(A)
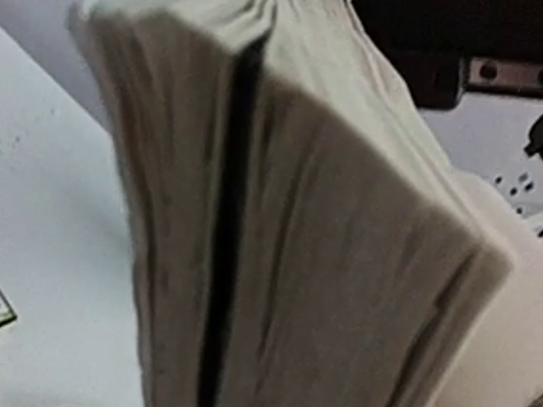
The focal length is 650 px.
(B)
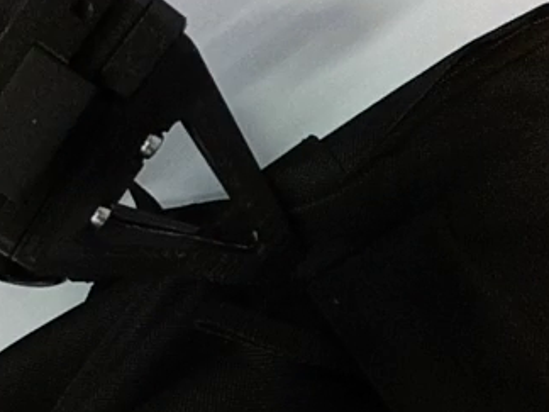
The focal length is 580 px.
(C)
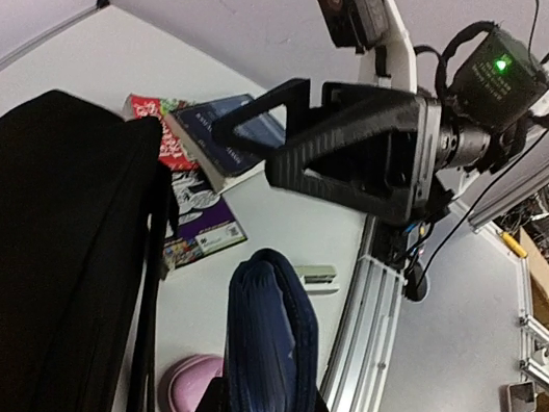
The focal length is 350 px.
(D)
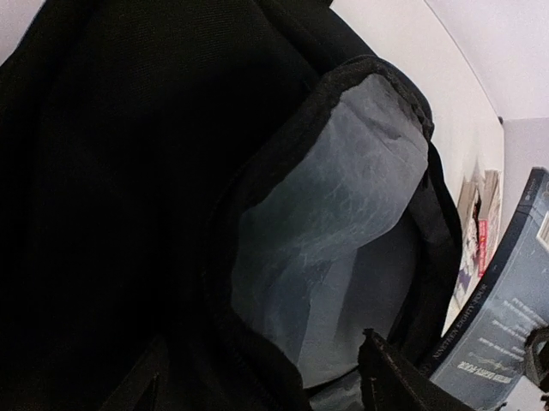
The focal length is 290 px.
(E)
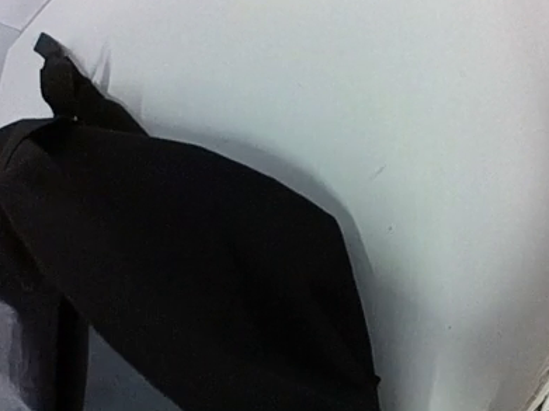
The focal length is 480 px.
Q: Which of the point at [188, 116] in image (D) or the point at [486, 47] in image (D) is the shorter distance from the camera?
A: the point at [188, 116] in image (D)
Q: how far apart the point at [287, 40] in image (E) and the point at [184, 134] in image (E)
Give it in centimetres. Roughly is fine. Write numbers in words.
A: eight centimetres
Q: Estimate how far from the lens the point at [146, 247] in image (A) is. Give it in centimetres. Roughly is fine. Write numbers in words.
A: six centimetres
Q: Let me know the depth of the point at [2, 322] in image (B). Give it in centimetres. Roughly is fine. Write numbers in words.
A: twenty-three centimetres
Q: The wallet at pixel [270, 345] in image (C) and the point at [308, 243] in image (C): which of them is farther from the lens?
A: the point at [308, 243] in image (C)
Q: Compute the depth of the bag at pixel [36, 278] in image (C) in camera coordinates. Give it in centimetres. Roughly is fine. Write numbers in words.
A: thirteen centimetres
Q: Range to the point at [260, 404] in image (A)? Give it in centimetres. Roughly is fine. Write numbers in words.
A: six centimetres
